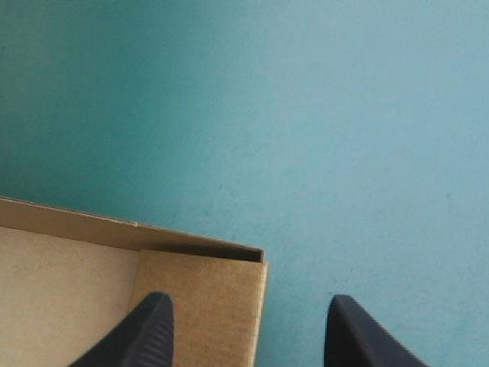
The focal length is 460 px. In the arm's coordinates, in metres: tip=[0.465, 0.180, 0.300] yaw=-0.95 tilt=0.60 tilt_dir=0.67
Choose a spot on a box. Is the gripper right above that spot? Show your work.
Box: pixel (41, 278)
Going straight down, the gripper lands at: (252, 322)
Gap right in the picture ≈ -0.148 m
Gap up in the picture ≈ 0.026 m
Picture right, in the arm's axes = (cos(yaw), sin(yaw)) = (cos(-0.95), sin(-0.95)) = (0.582, -0.813)
Picture up, in the arm's axes = (-sin(yaw), cos(yaw)) = (0.813, 0.582)
Move = gap right × picture right + gap up × picture up = -0.148 × (0.582, -0.813) + 0.026 × (0.813, 0.582) = (-0.065, 0.135) m
New position = tip + move = (0.465, 0.180) + (-0.065, 0.135) = (0.400, 0.315) m
Length of the move = √((-0.065)² + 0.135²) = 0.150 m
Lined up (within 0.02 m)? 0.150 ≥ 0.02, so no
